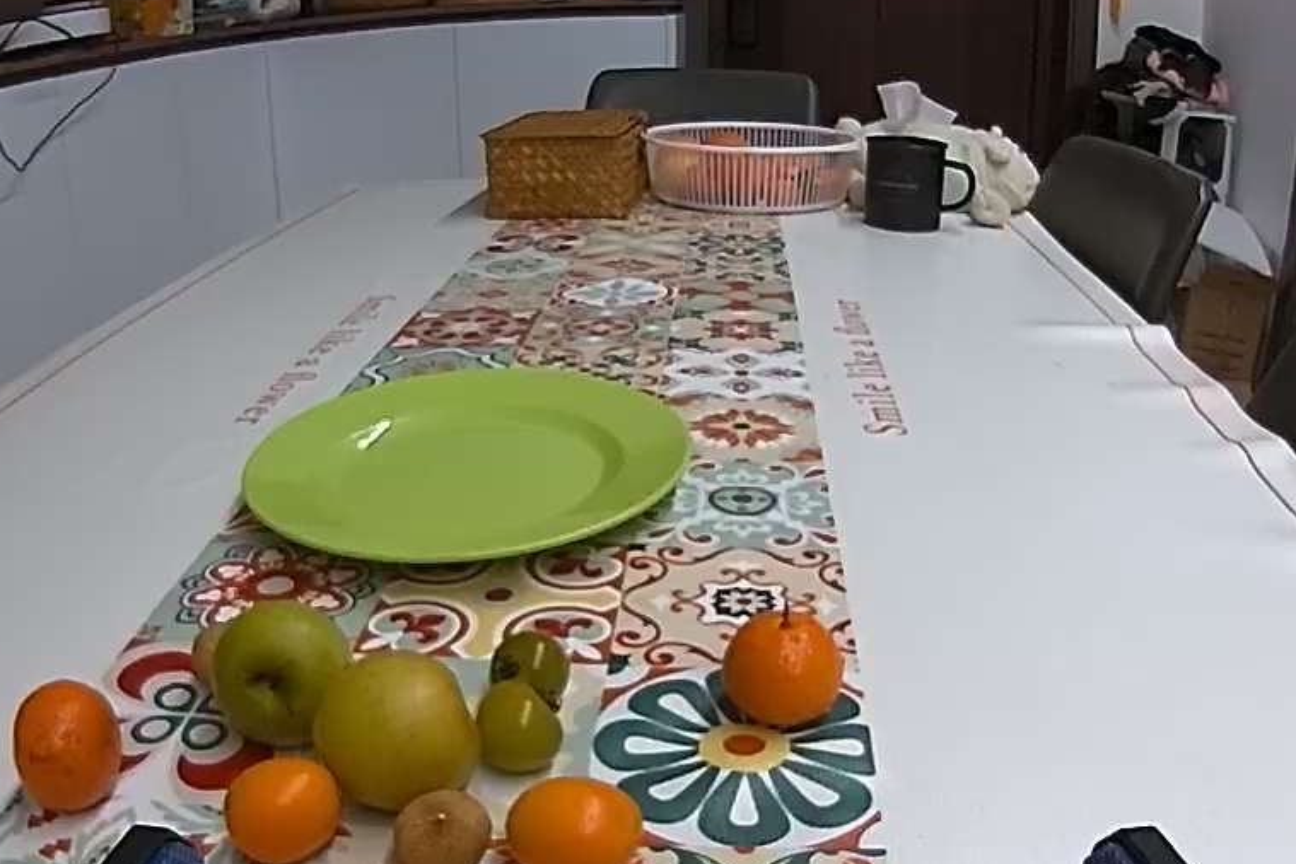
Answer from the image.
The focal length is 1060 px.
**In terms of the image's left and right, which way does the green plate at x=468, y=465 go to reach the mandarin?
[A] left [B] right**
B

**Does the mandarin measure under 8.2 centimetres across?
[A] Yes [B] No**
A

**With the mandarin as the fixed target, is the green plate at x=468, y=465 moved down or up in the image?
[A] down [B] up**
A

**Looking at the frame, which way is the brown kiwi-like fruit at x=446, y=835 from the green apple, up or down?
[A] down [B] up**
A

**If the mandarin is the reference, is the green plate at x=468, y=465 closer to the camera or farther away?
[A] farther [B] closer**
A

**quick one: in the image, would the green plate at x=468, y=465 go down or up to get to the pear?
[A] up [B] down**
B

